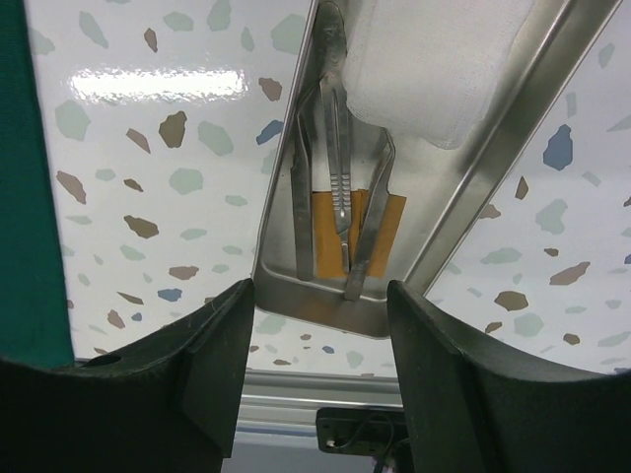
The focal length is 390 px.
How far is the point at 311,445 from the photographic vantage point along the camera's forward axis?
37.9 cm

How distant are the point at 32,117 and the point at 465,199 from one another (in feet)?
0.693

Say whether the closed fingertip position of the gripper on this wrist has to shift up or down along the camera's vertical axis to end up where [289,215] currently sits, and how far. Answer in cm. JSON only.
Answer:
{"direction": "up", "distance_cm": 3.2}

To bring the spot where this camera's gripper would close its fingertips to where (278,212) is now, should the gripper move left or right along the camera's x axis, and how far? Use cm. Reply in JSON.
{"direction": "left", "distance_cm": 2.2}

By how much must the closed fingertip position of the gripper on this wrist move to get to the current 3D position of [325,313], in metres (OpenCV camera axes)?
(0.003, 0.024, 0.079)

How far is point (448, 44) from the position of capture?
125mm

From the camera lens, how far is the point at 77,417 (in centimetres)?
4.9

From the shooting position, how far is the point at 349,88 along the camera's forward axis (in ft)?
0.475

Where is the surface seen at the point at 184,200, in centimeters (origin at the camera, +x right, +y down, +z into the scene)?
(-7.4, -2.3, 20.7)

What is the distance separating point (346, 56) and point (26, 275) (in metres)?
0.252

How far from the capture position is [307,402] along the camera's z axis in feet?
1.096

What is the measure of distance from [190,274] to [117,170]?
0.076 metres

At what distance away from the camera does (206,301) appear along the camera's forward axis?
0.853ft

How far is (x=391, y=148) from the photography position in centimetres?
17.5

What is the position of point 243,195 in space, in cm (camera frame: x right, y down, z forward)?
(-4.2, -2.4, 20.2)

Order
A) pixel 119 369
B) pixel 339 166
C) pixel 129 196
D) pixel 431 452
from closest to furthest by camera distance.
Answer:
pixel 119 369
pixel 431 452
pixel 339 166
pixel 129 196

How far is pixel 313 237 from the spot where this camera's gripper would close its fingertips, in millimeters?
69

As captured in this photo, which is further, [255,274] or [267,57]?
[255,274]

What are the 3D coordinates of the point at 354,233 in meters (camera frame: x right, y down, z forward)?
(0.017, -0.005, 0.209)

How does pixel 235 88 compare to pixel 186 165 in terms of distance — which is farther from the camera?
pixel 186 165

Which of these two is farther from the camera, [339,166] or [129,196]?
[129,196]

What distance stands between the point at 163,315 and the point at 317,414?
0.519ft

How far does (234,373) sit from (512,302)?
0.184 metres

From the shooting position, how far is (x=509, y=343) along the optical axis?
0.260 meters

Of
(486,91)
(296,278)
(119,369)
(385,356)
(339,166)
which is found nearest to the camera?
(119,369)

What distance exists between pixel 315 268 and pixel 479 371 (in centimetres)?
16.8

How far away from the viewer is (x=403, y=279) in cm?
22.9
